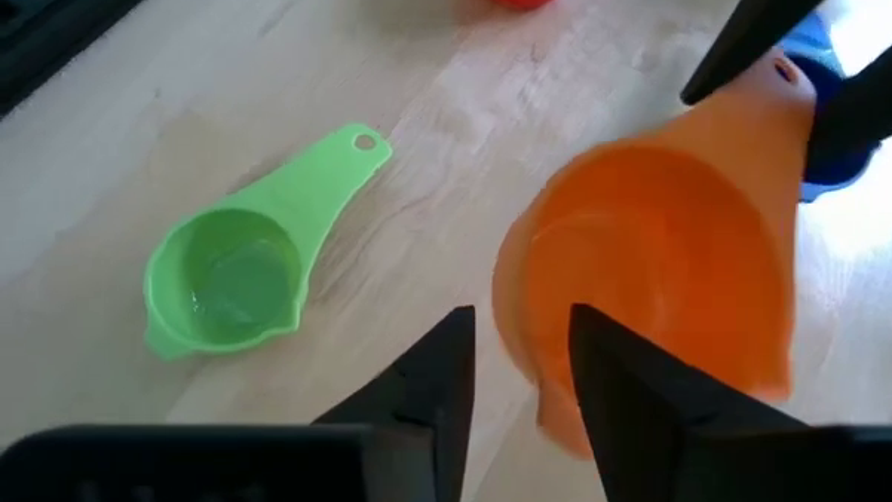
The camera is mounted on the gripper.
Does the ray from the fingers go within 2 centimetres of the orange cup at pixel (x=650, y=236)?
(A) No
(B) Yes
(A)
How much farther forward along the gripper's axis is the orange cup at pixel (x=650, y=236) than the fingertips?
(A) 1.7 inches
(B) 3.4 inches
(A)
